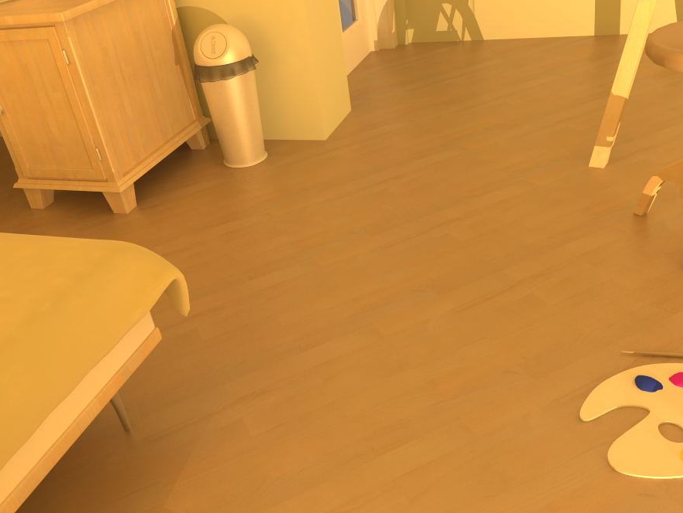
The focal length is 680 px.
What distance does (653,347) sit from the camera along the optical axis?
5.06ft

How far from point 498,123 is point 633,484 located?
1.78 metres

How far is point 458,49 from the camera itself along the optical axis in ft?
12.1

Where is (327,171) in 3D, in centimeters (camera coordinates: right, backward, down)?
(-5, -257, -32)

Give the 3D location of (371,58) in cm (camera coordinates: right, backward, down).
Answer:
(17, -376, -109)

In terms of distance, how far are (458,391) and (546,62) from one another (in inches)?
90.8

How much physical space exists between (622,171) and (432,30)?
1917 mm

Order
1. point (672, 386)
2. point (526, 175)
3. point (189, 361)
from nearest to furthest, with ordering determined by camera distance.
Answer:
point (672, 386), point (189, 361), point (526, 175)

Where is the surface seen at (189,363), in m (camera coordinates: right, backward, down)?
(-0.38, -1.71, 0.27)

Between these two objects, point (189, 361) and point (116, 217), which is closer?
point (189, 361)

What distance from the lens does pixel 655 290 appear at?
67.4 inches

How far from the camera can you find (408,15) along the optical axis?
3.85 metres

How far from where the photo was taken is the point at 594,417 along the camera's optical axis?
1.39 m

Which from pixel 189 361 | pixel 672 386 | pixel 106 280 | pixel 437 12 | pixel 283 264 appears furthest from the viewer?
pixel 437 12

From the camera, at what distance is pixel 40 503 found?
4.57 ft

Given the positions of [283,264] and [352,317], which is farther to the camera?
[283,264]

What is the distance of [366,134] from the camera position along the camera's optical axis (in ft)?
9.29

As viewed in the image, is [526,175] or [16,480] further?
[526,175]

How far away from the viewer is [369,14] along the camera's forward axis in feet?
12.4

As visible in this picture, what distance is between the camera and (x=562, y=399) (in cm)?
144

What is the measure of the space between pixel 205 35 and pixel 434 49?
5.44ft

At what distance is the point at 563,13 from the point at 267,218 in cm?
222

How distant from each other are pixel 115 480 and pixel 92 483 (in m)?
0.05
